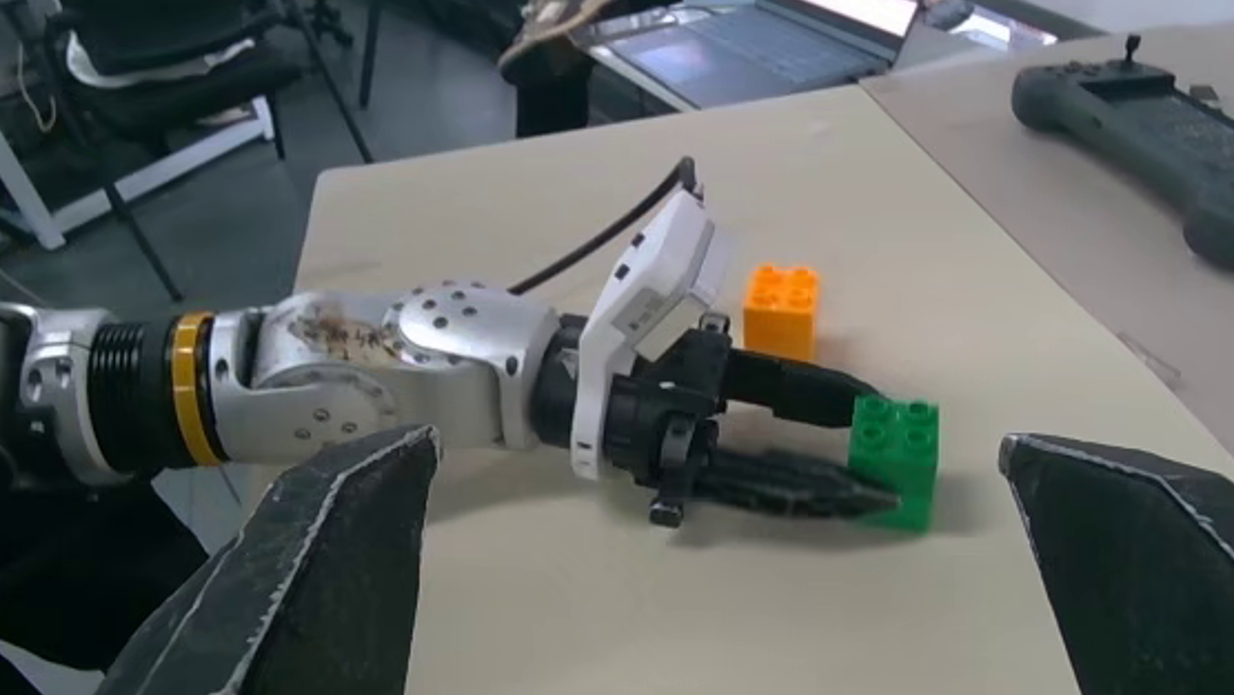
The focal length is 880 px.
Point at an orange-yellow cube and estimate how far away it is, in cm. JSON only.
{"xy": [782, 307], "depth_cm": 37.1}
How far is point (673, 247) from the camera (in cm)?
28.3
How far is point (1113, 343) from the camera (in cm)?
39.5
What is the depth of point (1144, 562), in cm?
7.7
